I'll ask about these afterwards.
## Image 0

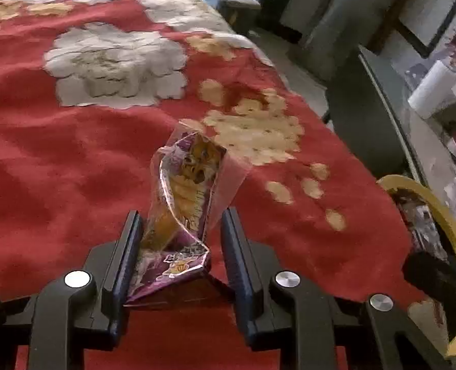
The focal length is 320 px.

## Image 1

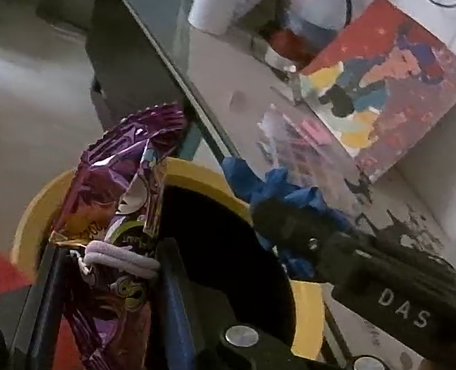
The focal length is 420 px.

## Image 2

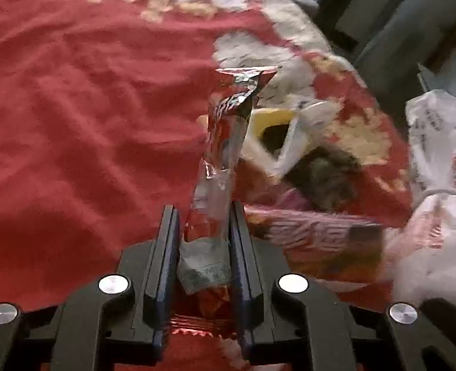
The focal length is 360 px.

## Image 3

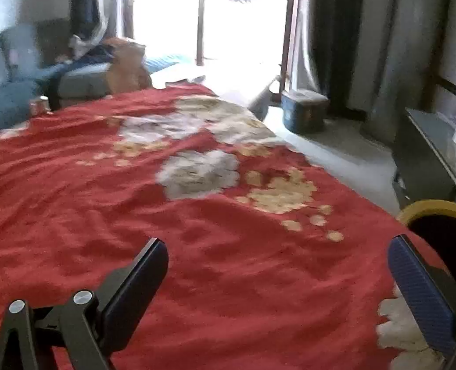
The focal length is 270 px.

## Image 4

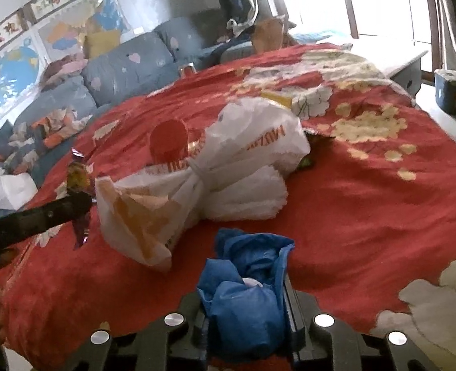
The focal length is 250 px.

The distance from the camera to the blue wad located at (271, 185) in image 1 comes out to 0.210 meters.
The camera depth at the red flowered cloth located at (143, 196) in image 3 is 0.323 meters.
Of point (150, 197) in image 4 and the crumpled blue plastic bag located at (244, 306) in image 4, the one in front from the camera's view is the crumpled blue plastic bag located at (244, 306) in image 4.
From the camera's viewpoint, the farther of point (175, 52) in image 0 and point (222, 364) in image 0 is point (175, 52) in image 0.
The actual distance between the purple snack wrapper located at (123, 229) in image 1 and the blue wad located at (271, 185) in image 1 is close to 0.115 meters.
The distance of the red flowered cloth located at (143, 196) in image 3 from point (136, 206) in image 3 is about 0.017 meters.
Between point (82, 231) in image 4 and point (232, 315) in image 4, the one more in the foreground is point (232, 315) in image 4.
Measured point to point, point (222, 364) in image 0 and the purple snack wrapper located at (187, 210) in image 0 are 0.073 meters apart.
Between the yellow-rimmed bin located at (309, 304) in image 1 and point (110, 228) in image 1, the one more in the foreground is point (110, 228) in image 1.
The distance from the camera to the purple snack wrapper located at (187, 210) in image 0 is 0.113 meters.
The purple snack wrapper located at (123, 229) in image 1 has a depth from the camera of 0.106 meters.
